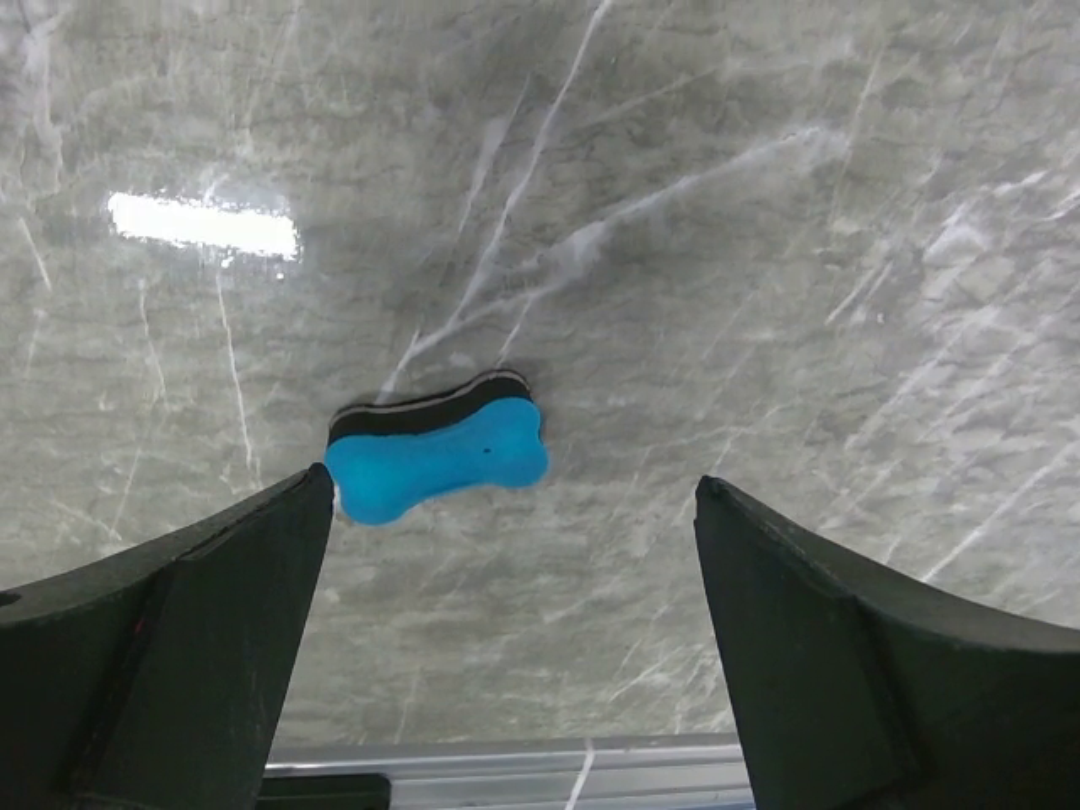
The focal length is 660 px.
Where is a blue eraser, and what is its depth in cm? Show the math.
Location: (441, 451)
Edge pixels: (423, 397), (445, 492)
Size in pixels = √((445 − 423)² + (492 − 397)²) = 98 px
Real size ≈ 3.4 cm
Distance from the camera = focal length × real size / size in pixels = 660 × 3.4 / 98 = 22.9 cm
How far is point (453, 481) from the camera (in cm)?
22.5
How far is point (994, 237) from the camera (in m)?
0.24
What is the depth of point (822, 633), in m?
0.08
